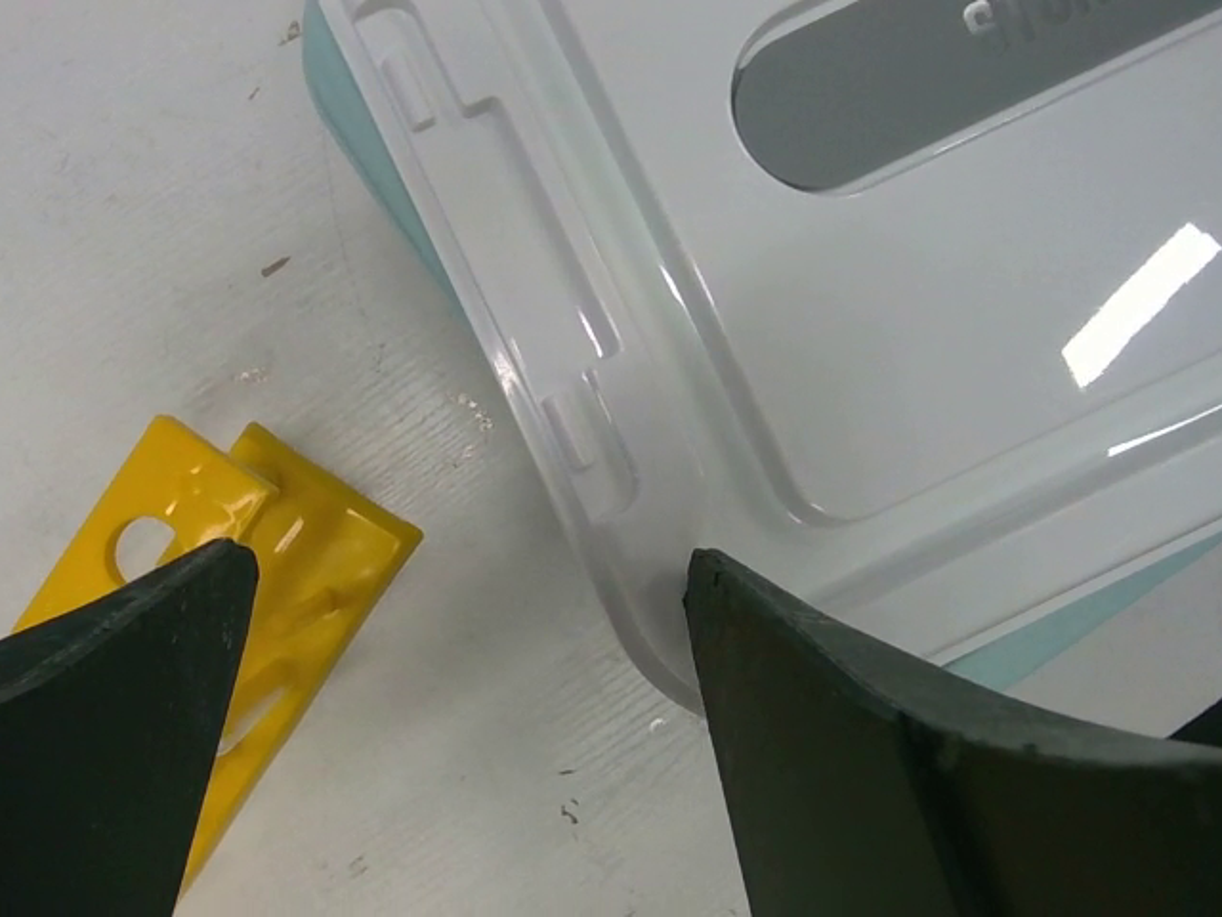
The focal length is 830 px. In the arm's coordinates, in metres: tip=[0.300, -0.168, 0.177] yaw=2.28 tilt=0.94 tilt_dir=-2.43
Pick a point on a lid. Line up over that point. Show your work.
Lid: at (871, 243)
Spot straight below the gripper: (480, 536)
Error right in the picture ~ 0.076 m
Error up in the picture ~ 0.061 m
Picture right, in the arm's axes = (cos(yaw), sin(yaw)) = (cos(2.28), sin(2.28)) = (-0.651, 0.759)
Picture up, in the arm's axes = (-sin(yaw), cos(yaw)) = (-0.759, -0.651)
Move = error right * picture right + error up * picture up = 0.076 * (-0.651, 0.759) + 0.061 * (-0.759, -0.651) = (-0.096, 0.018) m
Goal = tip + move = (0.300, -0.168) + (-0.096, 0.018) = (0.204, -0.150) m
Distance to move = sqrt((-0.096)**2 + 0.018**2) = 0.098 m
Lined up before moving (within 0.02 m)? 0.098 >= 0.02, so no
